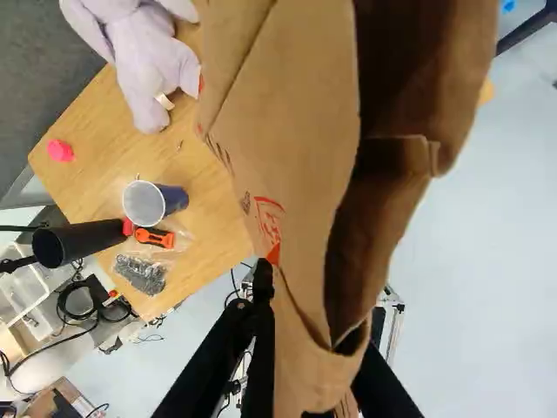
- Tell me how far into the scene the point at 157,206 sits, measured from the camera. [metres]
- It's roughly 0.50 metres from the lens.
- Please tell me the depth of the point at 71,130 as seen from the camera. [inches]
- Approximately 22 inches.
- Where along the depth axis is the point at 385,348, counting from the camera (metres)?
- 0.70 metres or so.
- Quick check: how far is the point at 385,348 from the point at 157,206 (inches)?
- It's about 32 inches.
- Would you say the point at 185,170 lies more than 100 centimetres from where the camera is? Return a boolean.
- False
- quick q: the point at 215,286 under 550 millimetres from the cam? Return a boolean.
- False
